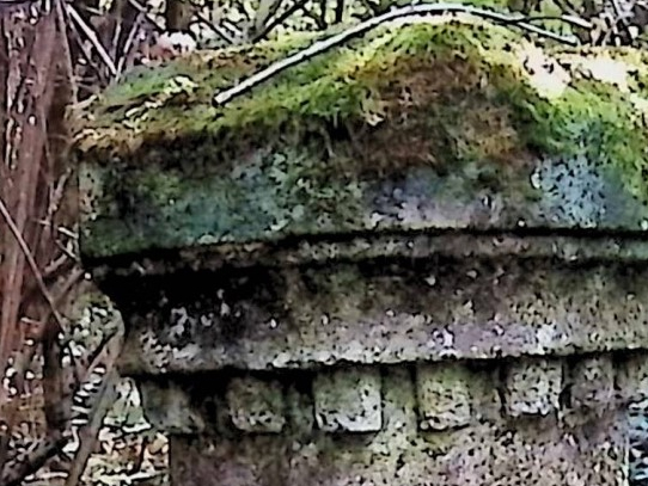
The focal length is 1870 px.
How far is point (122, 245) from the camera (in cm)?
178.7
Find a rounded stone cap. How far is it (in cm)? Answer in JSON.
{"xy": [395, 145], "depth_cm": 172.8}
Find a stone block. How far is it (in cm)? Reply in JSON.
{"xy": [348, 400], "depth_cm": 178.4}
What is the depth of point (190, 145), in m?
1.77
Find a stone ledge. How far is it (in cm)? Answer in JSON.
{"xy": [376, 387], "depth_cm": 178.4}
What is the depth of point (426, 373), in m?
1.78
